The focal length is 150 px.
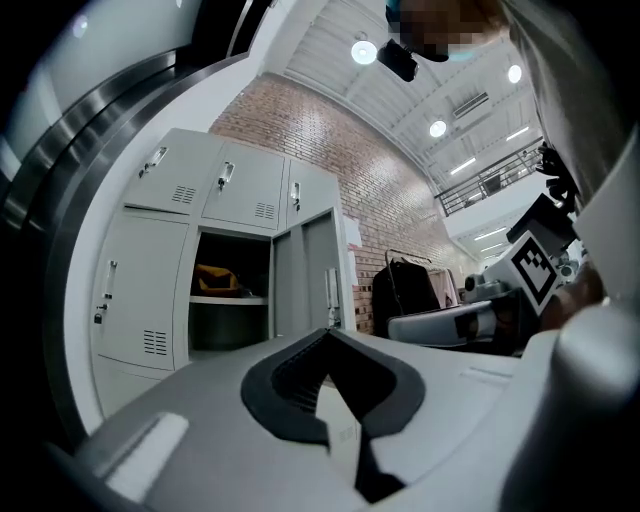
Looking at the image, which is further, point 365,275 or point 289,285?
point 365,275

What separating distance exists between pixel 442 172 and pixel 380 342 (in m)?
6.966

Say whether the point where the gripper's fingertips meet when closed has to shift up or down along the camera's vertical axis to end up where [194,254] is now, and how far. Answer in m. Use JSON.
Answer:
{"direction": "up", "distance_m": 0.053}

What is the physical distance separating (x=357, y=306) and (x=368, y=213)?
102.0 cm

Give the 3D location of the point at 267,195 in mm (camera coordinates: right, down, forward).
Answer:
(-213, -233, 556)

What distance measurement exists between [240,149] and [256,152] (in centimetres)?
7.4

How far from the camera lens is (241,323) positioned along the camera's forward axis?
0.623m

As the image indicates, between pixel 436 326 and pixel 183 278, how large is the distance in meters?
0.534

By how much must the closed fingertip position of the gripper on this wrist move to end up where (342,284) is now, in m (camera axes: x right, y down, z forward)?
(0.036, 0.010, 0.200)

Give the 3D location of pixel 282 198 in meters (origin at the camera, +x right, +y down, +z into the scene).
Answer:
(-0.159, -0.230, 0.587)

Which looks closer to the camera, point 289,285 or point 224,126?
point 289,285

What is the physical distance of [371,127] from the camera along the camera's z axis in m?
3.079

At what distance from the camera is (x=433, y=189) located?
13.249ft

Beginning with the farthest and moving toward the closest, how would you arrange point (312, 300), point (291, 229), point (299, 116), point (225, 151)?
point (299, 116)
point (225, 151)
point (291, 229)
point (312, 300)

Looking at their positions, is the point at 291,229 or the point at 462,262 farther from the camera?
the point at 462,262

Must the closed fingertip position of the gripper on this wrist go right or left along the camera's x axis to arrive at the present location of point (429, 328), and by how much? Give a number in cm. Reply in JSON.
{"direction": "right", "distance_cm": 9.1}

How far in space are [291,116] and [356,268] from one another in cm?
206.2

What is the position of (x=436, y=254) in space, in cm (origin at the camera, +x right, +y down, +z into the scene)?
(216.6, 0.3, 244.4)

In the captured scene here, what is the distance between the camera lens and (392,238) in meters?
1.723

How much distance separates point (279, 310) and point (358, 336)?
0.384m

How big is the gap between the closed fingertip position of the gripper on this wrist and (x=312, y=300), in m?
0.257

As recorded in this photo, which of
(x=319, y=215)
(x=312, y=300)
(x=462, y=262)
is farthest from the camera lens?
(x=462, y=262)

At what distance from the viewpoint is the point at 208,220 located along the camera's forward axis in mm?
414

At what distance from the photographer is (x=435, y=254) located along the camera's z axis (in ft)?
7.887

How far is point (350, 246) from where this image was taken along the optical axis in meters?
1.293

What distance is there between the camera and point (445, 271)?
1321mm

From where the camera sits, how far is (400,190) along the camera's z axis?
2404 millimetres
